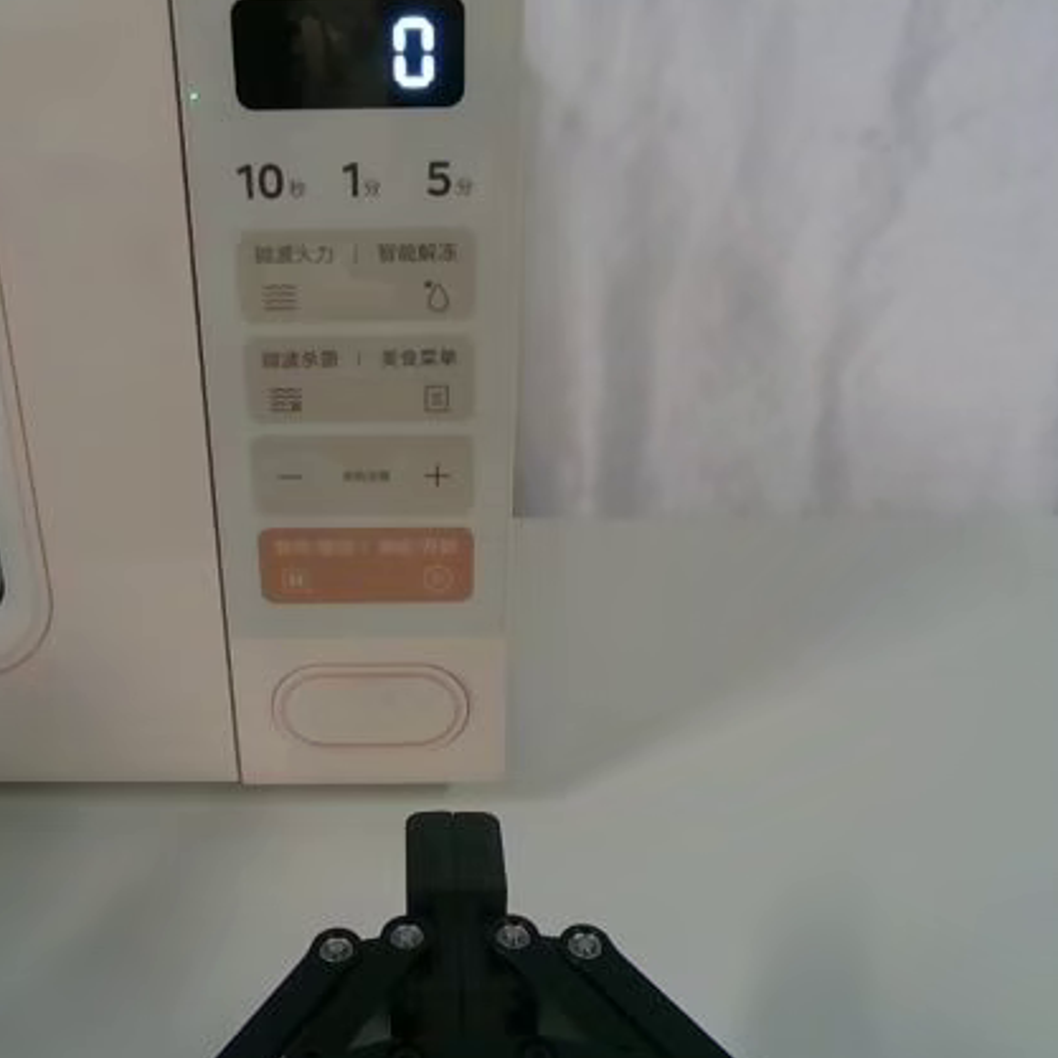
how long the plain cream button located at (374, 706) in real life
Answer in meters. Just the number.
0.057
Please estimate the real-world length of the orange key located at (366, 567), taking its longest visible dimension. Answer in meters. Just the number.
0.058
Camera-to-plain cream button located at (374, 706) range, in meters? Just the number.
0.290
